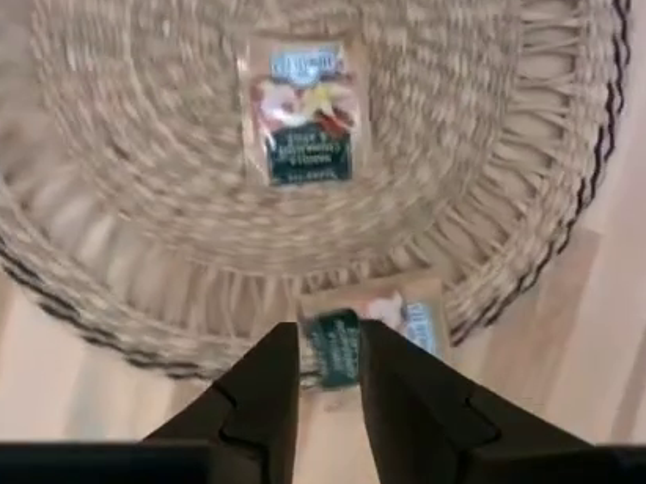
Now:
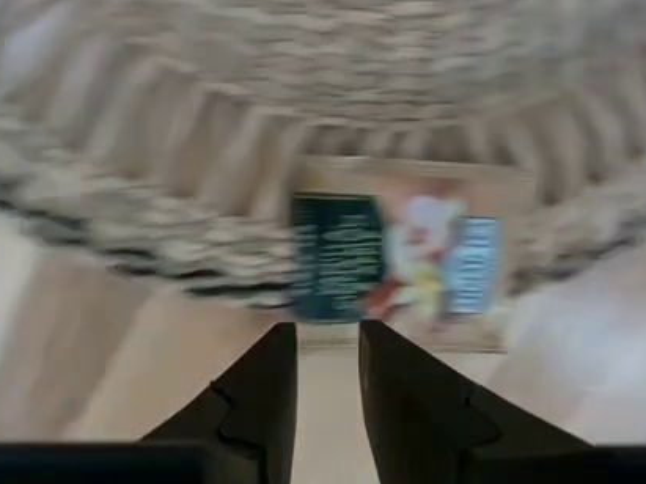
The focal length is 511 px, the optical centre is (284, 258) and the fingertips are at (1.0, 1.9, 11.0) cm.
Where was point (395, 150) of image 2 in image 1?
[354, 277]
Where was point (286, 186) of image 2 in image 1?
[298, 315]
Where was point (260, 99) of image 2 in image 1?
[272, 273]
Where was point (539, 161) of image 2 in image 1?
[446, 257]
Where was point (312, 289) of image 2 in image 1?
[329, 368]
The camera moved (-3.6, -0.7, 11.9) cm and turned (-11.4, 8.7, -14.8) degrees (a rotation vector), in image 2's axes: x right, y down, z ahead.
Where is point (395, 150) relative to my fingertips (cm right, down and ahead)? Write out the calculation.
Match in image 1: (354, 277)
Lens distortion: small
With the camera's turn undone = (354, 277) rotated by (11.4, -8.7, 14.8) degrees = (283, 183)
Parallax in x = 283 - 395 = -112 px
Pixels from centre = 283 - 284 = -1 px
Depth = (focal length * move right - pixels from centre * move ahead) / parallax = (511 * (-3.6) - (-1) * 11.9) / (-112) = (-1839.6 - (-11.9)) / (-112) = -1827.7 / (-112) = 16.3 cm
Right of the camera = (x - centre x) * depth / focal length = (395 - 284) * 16.3 / 511 = 3.5 cm
Down from the camera = (y - centre y) * depth / focal length = (150 - 258) * 16.3 / 511 = -3.4 cm
From the fingertips = (right, down, depth) - fingertips = (3.5, -3.4, 16.3) - (1.0, 1.9, 11.0) = (2.5, -5.3, 5.3) cm
Between the fingers? no
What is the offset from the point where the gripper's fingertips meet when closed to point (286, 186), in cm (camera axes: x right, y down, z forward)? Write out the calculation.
Match in image 1: (298, 315)
Lens distortion: small
With the camera's turn undone = (298, 315) rotated by (11.4, -8.7, 14.8) degrees = (219, 206)
Parallax in x = 219 - 286 = -67 px
Pixels from centre = 219 - 284 = -65 px
Depth = (focal length * move right - pixels from centre * move ahead) / parallax = (511 * (-3.6) - (-65) * 11.9) / (-67) = (-1839.6 - (-773.5)) / (-67) = -1066.1 / (-67) = 15.9 cm
Right of the camera = (x - centre x) * depth / focal length = (286 - 284) * 15.9 / 511 = 0.1 cm
Down from the camera = (y - centre y) * depth / focal length = (186 - 258) * 15.9 / 511 = -2.2 cm
From the fingertips = (right, down, depth) - fingertips = (0.1, -2.2, 15.9) - (1.0, 1.9, 11.0) = (-0.9, -4.1, 4.9) cm
Between the fingers? no
